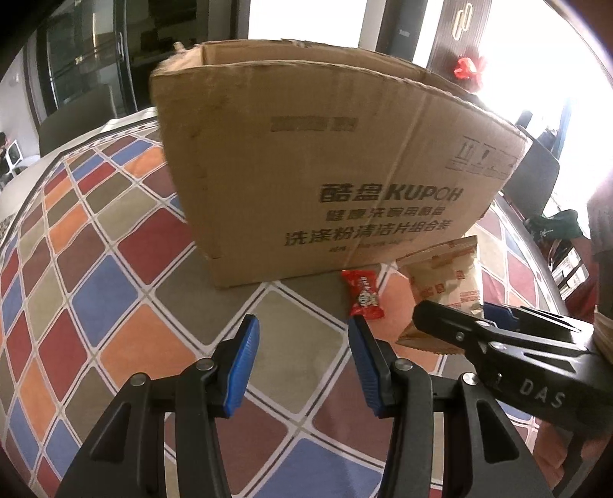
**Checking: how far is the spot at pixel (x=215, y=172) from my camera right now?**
The spot at pixel (x=215, y=172) sits about 8.4 centimeters away.

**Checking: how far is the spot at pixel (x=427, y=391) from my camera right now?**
The spot at pixel (x=427, y=391) sits about 5.9 centimeters away.

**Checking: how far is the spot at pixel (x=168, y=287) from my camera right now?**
The spot at pixel (x=168, y=287) sits about 16.6 centimeters away.

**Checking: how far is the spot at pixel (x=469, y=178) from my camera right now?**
The spot at pixel (x=469, y=178) sits about 11.7 centimeters away.

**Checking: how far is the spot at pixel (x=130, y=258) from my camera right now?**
The spot at pixel (x=130, y=258) sits about 17.6 centimeters away.

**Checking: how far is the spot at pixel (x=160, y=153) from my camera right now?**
The spot at pixel (x=160, y=153) sits about 27.6 centimeters away.

